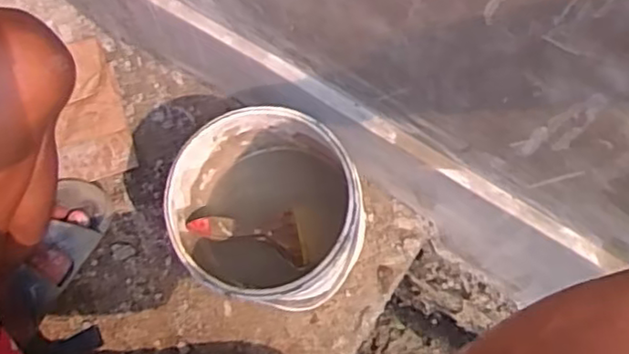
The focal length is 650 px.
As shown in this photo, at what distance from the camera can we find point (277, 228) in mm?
697

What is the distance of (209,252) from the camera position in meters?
0.694

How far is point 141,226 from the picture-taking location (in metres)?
0.786

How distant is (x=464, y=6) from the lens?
17.56 inches

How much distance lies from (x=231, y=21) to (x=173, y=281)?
1.028 ft

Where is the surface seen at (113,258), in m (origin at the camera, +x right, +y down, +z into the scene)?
(-0.239, 0.097, 0.776)

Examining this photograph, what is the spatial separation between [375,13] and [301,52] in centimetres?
13.8

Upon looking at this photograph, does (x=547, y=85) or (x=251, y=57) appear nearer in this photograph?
(x=547, y=85)

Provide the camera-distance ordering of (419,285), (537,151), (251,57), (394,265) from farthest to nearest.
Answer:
(419,285), (394,265), (251,57), (537,151)

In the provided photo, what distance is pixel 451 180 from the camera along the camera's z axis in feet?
2.092

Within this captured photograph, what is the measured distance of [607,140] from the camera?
47.5 cm

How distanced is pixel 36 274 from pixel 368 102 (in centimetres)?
40.4

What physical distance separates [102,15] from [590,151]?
58.1 centimetres

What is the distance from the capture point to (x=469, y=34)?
0.468m

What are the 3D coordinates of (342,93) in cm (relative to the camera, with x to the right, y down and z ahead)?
(2.8, -8.3, 65.1)

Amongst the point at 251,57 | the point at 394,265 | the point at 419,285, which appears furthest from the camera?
the point at 419,285

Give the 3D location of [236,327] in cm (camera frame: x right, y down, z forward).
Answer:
(-9.1, 17.5, 76.3)

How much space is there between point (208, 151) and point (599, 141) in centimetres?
36.3

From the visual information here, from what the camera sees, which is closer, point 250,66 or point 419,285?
point 250,66

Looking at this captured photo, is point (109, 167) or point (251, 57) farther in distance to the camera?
point (109, 167)

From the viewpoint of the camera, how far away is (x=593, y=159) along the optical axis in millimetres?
506

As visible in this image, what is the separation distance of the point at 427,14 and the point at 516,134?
5.24 inches

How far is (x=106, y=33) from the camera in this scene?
81.9cm
